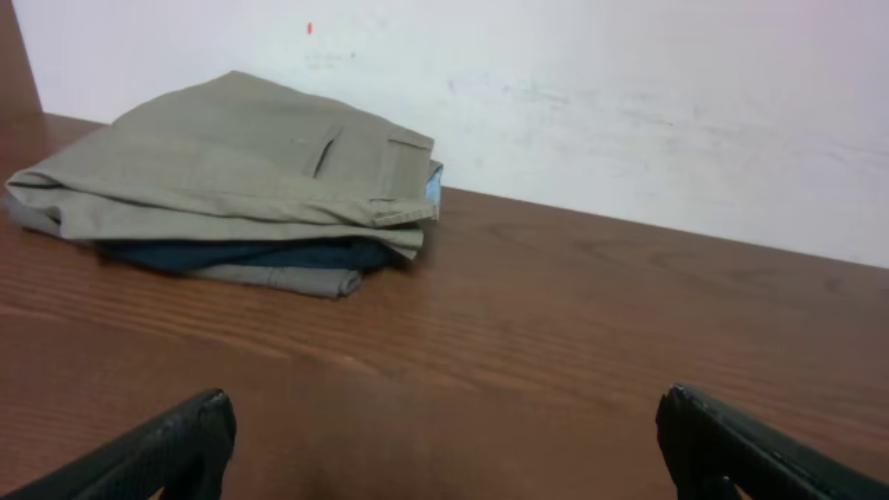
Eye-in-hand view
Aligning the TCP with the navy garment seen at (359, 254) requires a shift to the left.
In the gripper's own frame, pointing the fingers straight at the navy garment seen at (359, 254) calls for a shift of 7.4 centimeters left and 9.6 centimeters down.
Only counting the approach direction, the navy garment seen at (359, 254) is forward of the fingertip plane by 26.5 centimeters.
